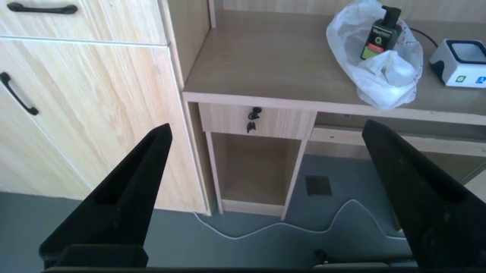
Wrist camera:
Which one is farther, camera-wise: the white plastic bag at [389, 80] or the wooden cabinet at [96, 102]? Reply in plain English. The wooden cabinet is more distant.
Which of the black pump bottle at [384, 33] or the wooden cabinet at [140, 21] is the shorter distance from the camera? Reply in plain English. The wooden cabinet is closer to the camera.
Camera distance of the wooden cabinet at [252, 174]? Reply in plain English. Its depth is about 100.0 cm.
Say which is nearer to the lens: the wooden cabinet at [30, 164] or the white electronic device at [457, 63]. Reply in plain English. The white electronic device sits closer.
